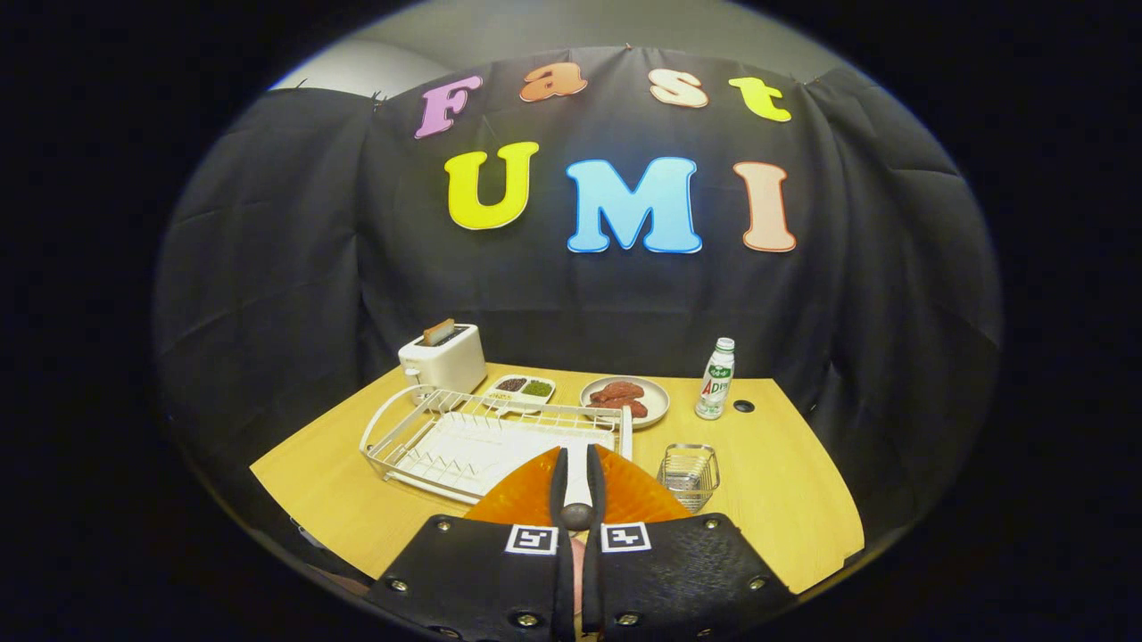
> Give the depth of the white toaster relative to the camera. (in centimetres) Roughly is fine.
65 centimetres
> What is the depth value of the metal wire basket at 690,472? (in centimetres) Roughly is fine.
39 centimetres
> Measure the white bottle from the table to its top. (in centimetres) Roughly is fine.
19 centimetres
